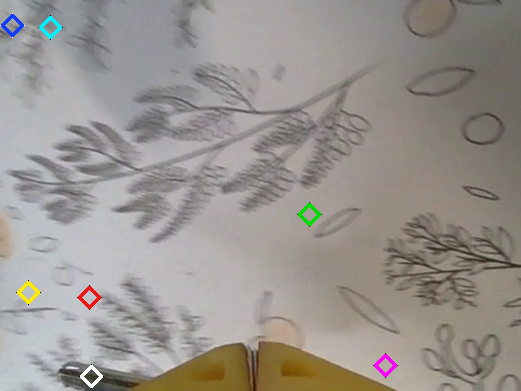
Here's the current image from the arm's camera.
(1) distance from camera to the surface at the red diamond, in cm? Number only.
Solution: 15.0
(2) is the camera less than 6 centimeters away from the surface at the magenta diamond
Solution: no
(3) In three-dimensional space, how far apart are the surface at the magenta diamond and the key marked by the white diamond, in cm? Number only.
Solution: 8.7
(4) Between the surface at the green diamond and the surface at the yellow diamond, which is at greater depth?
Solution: surface at the yellow diamond
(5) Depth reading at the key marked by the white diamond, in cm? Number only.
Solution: 15.4
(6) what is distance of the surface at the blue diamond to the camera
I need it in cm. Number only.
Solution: 14.8
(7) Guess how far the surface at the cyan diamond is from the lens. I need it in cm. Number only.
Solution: 14.1
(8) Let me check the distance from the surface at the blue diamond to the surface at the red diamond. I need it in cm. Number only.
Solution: 8.0
